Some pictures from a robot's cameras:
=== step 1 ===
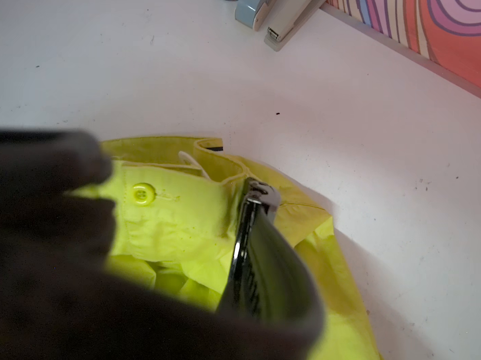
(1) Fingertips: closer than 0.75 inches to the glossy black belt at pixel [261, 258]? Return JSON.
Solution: {"estimate": false}
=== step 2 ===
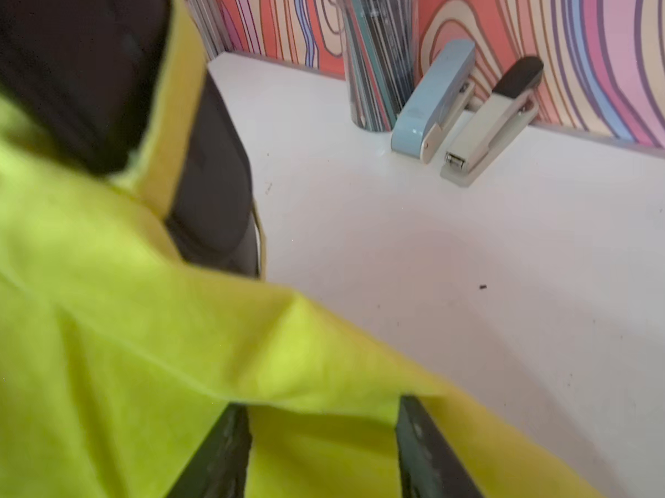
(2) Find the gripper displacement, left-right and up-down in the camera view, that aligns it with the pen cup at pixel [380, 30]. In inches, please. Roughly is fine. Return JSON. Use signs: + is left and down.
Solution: {"left_in": -2, "down_in": -3}
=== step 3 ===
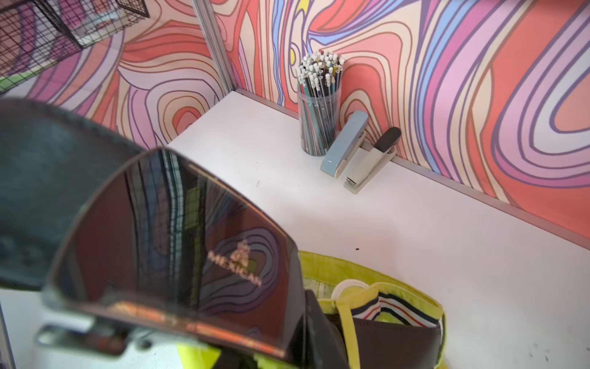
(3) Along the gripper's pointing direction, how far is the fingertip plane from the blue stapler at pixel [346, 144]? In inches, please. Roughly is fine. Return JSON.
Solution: {"estimate_in": 14}
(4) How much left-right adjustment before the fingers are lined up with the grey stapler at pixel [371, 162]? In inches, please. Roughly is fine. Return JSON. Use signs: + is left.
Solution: {"left_in": -7}
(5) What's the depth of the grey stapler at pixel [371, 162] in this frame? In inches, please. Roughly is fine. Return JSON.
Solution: {"estimate_in": 17}
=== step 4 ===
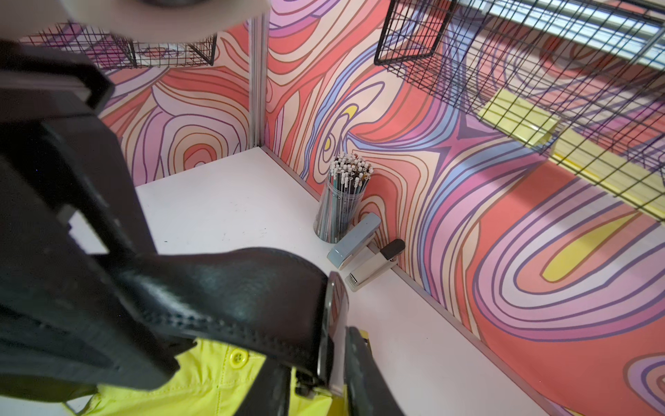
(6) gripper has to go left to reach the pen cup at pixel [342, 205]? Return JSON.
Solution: {"estimate": false}
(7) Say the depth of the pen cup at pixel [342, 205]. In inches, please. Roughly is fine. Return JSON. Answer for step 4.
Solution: {"estimate_in": 19}
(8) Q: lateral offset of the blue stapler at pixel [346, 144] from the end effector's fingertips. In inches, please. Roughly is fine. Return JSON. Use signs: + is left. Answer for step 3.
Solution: {"left_in": -5}
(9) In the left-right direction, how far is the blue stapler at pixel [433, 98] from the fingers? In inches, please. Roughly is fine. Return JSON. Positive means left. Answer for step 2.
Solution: {"left_in": -4}
